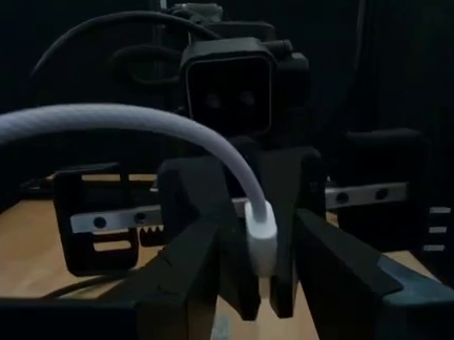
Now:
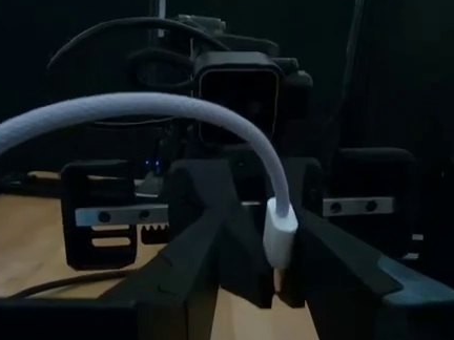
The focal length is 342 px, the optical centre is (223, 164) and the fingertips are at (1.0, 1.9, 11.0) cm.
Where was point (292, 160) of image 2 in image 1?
[289, 152]
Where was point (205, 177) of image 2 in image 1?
[194, 176]
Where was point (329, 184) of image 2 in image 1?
[336, 172]
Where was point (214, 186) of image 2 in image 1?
[203, 185]
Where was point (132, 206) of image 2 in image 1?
[127, 209]
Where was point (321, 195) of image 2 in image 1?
[322, 187]
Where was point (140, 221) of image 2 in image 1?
[137, 224]
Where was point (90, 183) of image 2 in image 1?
[84, 188]
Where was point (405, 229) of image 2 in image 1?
[420, 219]
